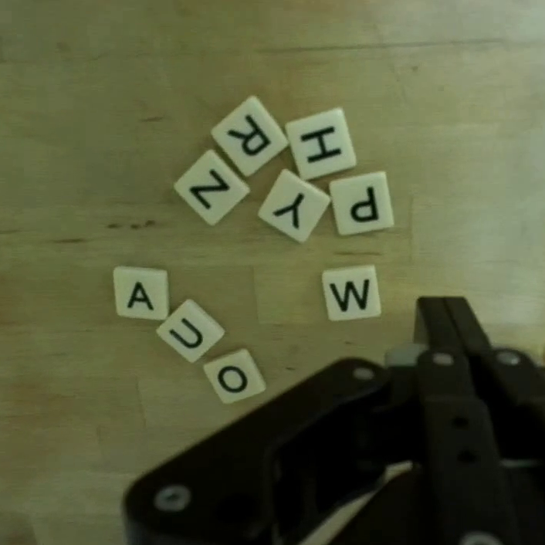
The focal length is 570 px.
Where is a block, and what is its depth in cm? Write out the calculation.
Position in the image: (248, 136)
Edges: (231, 112), (268, 159)
Size in pixels = sqrt((268 - 231)**2 + (159 - 112)**2) = 60 px
Physical size ~ 1.8 cm
Distance from the camera = focal length * physical size / size in pixels = 570 * 1.8 / 60 = 17.1 cm
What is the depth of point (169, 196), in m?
0.194
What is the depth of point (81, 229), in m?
0.202
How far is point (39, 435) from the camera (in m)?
0.238
